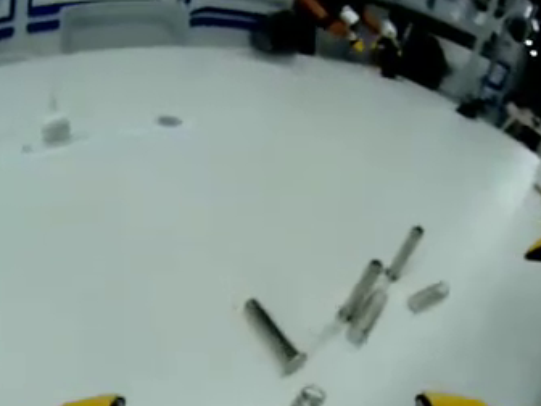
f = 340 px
<question>Is the spot at (203, 28) or the spot at (137, 181) the nearer one?</question>
<answer>The spot at (137, 181).</answer>
<question>Is the spot at (82, 335) or the spot at (412, 350) the nearer one?</question>
<answer>The spot at (82, 335).</answer>
<question>Is the spot at (226, 277) or the spot at (61, 118) the nearer one?</question>
<answer>The spot at (226, 277).</answer>
